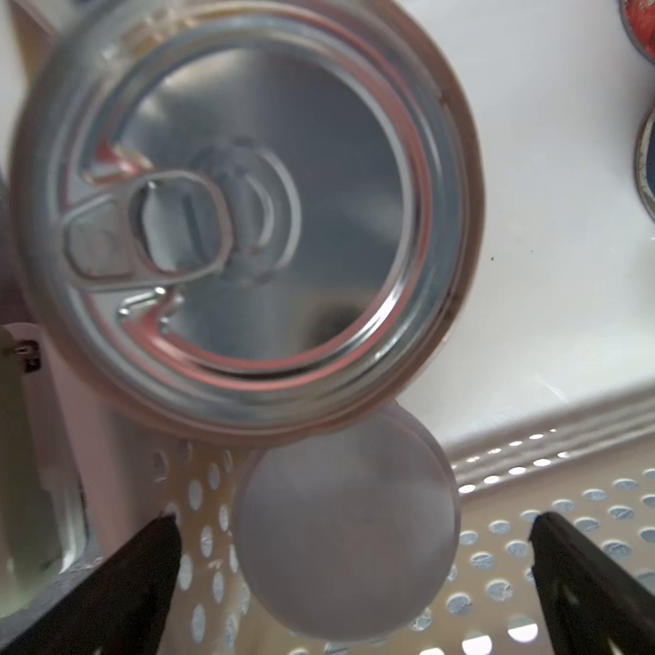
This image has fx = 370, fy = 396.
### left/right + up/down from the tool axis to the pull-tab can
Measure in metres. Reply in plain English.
The offset is 0.022m to the left and 0.073m up.

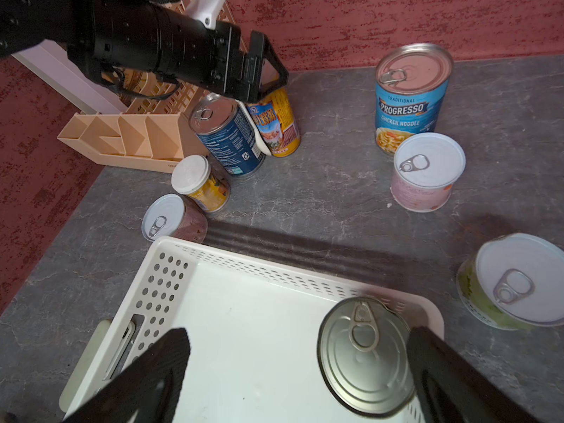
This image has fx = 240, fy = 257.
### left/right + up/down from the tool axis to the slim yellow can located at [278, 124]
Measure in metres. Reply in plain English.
The offset is 0.028m to the left and 0.030m up.

